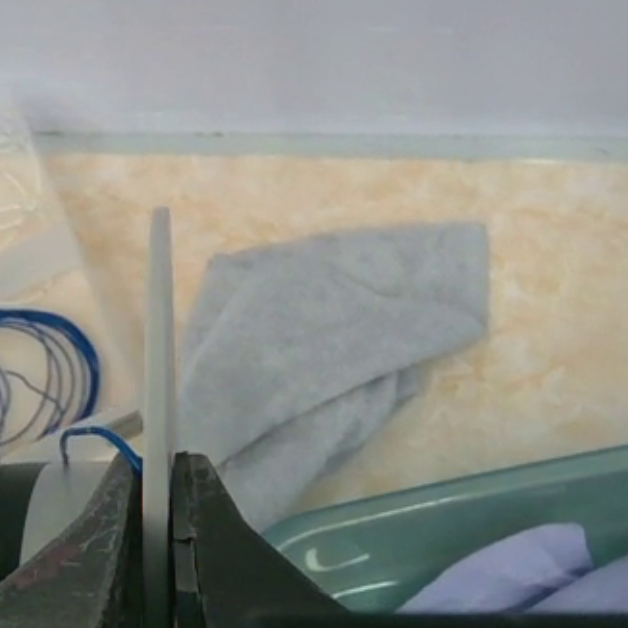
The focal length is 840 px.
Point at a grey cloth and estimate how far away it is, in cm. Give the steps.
Position in the image: (324, 313)
Edges: (252, 249), (395, 407)
Size in pixels = √((395 - 252)² + (407 - 249)²) = 213 px
Real size ≈ 14.5 cm
Depth = focal length × real size / size in pixels = 840 × 14.5 / 213 = 57.2 cm
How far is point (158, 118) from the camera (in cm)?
67.0
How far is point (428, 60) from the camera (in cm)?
57.8
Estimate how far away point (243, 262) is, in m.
0.563
